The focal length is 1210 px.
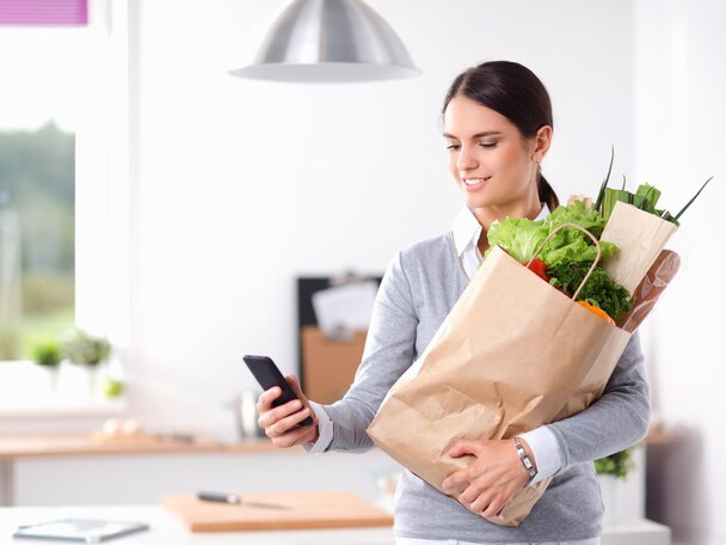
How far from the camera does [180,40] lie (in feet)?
15.4

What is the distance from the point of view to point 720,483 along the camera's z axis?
416 centimetres

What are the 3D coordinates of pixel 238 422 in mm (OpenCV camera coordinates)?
(-456, 547, 4438)

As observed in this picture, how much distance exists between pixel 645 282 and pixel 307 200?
315 centimetres

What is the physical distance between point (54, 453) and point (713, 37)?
2665mm

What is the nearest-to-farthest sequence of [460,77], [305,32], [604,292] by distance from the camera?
[604,292], [460,77], [305,32]

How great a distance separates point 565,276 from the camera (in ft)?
5.23

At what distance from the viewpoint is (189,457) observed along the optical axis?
14.1ft

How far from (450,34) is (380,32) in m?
1.87

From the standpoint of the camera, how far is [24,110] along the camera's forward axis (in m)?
4.93

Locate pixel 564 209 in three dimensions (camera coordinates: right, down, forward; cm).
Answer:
(28, -9, 169)

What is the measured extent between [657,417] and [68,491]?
2.12 meters

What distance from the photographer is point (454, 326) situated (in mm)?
1643

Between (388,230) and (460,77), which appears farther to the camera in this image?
(388,230)

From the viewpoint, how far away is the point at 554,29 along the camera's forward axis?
487cm

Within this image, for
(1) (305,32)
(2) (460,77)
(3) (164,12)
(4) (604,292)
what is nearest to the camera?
(4) (604,292)

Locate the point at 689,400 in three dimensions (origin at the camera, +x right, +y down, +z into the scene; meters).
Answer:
(1.17, 0.46, 4.35)

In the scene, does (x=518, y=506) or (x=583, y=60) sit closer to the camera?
(x=518, y=506)

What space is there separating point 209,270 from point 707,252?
6.08 ft

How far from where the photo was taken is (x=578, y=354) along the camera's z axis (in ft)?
5.16

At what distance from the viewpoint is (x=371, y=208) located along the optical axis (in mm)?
4785

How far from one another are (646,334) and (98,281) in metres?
2.15

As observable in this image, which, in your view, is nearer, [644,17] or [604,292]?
[604,292]
